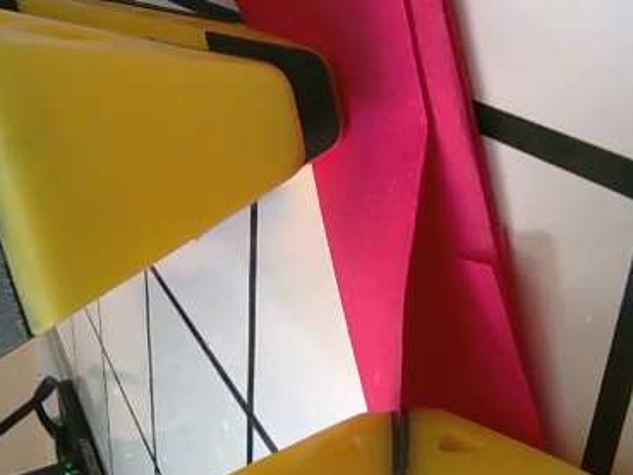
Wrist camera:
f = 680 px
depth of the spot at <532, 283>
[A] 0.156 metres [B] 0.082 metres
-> [B]
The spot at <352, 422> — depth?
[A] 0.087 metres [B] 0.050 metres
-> [A]
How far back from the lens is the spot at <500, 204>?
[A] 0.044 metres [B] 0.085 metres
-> [B]
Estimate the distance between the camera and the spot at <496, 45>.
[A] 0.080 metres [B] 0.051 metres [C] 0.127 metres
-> [A]
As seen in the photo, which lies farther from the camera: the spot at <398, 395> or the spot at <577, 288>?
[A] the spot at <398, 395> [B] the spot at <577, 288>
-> [A]
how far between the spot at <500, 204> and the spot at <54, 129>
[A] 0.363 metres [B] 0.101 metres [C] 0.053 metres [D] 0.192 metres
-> [C]
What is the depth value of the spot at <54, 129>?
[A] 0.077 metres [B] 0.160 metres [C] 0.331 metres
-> [A]
